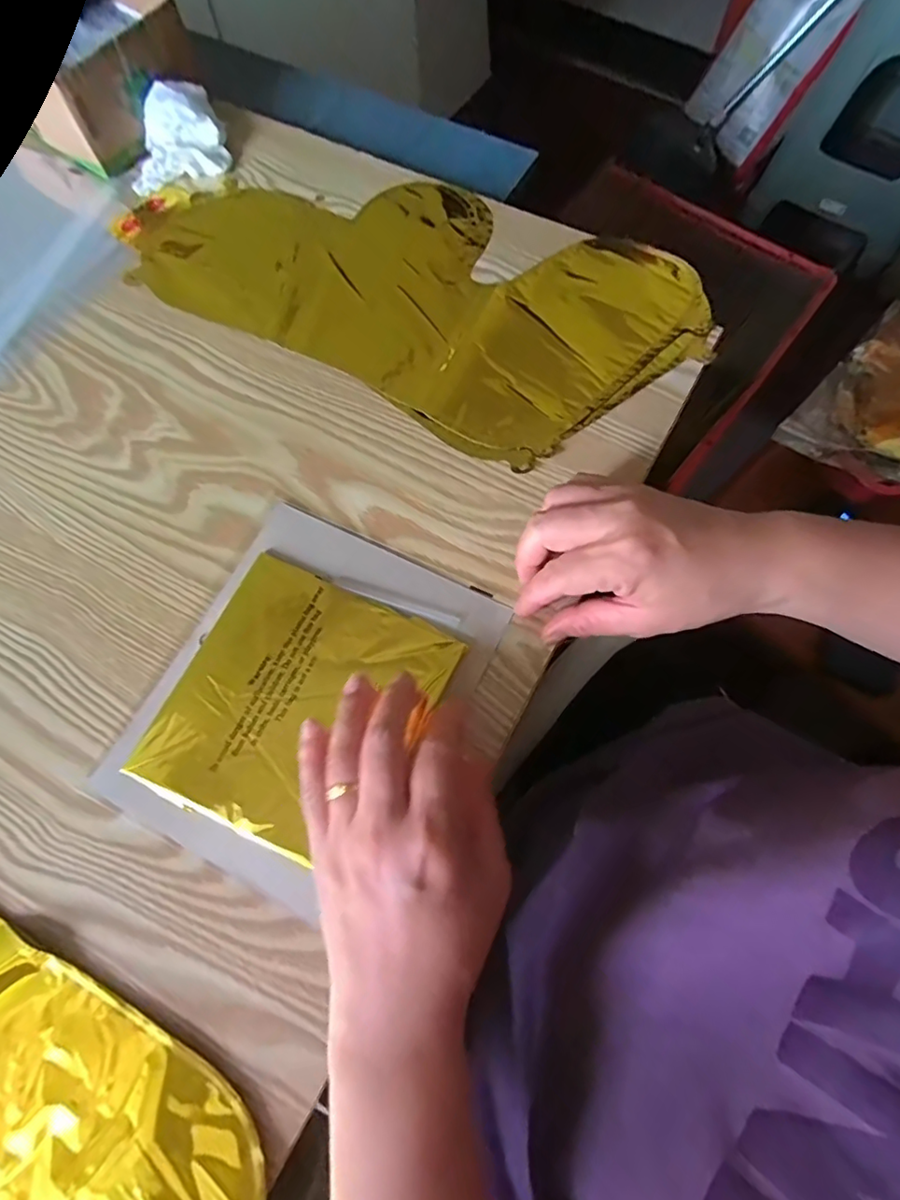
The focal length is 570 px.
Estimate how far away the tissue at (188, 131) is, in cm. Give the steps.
Edge pixels: (156, 80), (156, 193)
Real size: about 9.2 cm
Apparent size = 193 - 80 = 113 px
Distance = focal length * real size / apparent size = 570 * 9.2 / 113 = 46.4 cm
